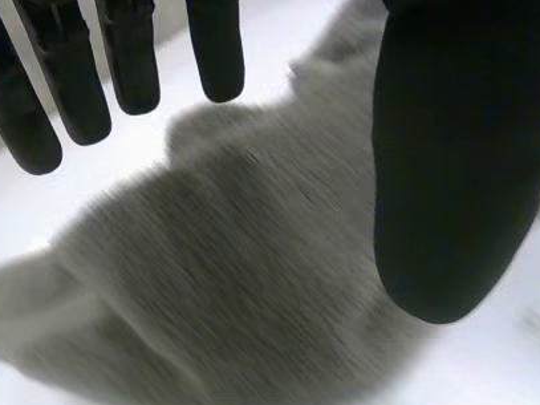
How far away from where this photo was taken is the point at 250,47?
685 millimetres

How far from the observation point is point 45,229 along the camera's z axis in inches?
19.61

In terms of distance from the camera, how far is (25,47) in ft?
2.174

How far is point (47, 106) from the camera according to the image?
2.292ft

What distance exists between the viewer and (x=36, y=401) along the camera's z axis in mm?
343

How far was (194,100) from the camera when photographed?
615mm

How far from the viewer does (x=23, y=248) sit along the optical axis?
19.01 inches

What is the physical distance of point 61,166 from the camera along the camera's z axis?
583 mm
